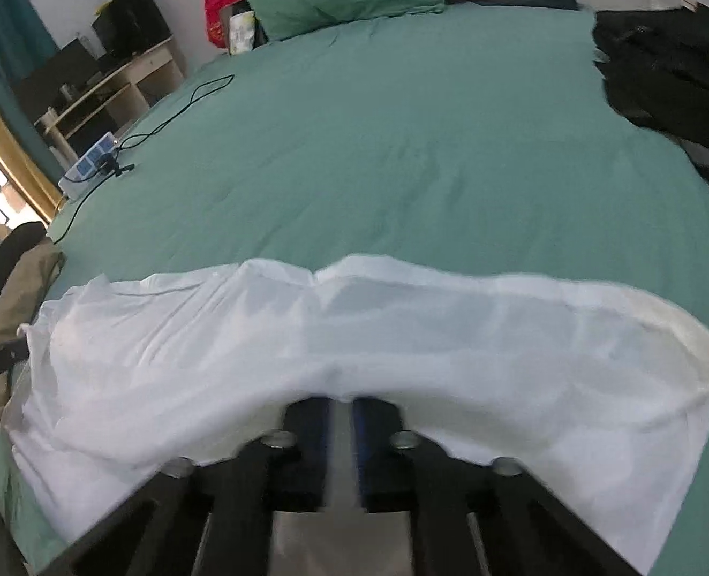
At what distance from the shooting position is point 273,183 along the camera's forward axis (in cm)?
27.8

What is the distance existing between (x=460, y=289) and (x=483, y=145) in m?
0.145

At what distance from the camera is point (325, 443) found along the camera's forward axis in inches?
3.24

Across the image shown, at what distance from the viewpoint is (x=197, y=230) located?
27.3cm

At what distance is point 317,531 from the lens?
0.364 feet

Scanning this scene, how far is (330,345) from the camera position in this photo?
0.479 feet

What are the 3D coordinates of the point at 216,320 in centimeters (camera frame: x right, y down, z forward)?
(-8.0, 1.9, 17.9)

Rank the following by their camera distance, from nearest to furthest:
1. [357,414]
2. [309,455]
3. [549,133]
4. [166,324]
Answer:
[309,455]
[357,414]
[166,324]
[549,133]

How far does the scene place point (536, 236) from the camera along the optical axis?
0.560ft

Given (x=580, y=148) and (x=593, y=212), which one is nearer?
(x=593, y=212)

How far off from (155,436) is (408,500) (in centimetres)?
12.7

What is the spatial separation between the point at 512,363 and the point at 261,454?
0.352 ft

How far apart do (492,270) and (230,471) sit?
15.3 cm

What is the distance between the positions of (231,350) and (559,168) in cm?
24.7

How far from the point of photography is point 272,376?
135 mm

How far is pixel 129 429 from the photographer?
0.133 m

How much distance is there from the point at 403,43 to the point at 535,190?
0.465 m

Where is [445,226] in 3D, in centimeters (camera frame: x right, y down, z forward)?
(5.5, -3.8, 19.3)

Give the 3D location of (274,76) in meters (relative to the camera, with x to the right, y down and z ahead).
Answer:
(-0.151, -0.416, 0.537)

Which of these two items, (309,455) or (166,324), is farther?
(166,324)

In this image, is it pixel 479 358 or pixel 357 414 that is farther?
pixel 479 358

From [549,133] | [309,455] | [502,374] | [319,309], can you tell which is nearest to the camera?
[309,455]

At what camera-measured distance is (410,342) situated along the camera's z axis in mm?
144
